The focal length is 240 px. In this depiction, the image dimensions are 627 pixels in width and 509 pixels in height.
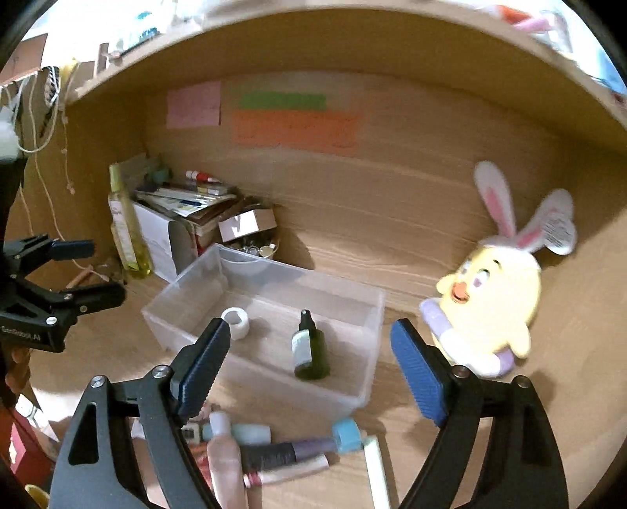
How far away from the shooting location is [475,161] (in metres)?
0.259

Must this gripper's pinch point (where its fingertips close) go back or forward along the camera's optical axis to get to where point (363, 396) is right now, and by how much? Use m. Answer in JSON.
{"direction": "forward", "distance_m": 0.053}

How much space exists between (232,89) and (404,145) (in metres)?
0.293

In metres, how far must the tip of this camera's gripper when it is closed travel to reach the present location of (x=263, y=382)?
0.128

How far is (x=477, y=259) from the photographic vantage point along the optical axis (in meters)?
0.252

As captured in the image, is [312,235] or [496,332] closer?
[496,332]

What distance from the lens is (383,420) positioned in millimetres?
222

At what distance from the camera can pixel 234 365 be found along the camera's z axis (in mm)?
209

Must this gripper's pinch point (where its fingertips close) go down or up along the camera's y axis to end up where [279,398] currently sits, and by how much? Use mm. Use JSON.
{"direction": "down", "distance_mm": 117}

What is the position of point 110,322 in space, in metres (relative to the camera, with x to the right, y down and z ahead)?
(-0.324, 0.102, 0.287)

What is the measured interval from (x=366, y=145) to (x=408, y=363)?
30.6cm

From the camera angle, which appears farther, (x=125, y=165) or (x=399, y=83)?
(x=125, y=165)

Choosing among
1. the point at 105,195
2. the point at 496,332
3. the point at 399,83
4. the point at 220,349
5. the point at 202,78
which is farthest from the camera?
the point at 105,195

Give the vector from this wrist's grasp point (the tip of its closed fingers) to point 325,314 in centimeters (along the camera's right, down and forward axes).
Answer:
(2.4, 4.4, 22.1)

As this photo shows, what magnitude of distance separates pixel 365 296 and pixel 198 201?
0.283 meters

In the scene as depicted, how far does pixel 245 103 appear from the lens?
32.8cm

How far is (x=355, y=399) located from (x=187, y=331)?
245 millimetres

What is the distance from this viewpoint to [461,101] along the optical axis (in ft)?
0.733

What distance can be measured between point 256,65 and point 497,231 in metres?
0.445

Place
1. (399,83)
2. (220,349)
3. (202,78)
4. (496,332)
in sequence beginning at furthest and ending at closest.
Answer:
(202,78)
(399,83)
(496,332)
(220,349)

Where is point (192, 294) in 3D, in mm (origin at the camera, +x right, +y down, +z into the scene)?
(-163, 48, 309)

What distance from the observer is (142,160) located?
406mm

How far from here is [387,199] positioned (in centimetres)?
34.0

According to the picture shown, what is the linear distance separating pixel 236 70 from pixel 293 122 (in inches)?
5.54

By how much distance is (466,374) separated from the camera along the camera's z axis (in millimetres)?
64

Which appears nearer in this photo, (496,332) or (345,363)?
(496,332)

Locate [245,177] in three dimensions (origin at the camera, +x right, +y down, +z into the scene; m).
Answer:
(-0.112, -0.145, 0.402)
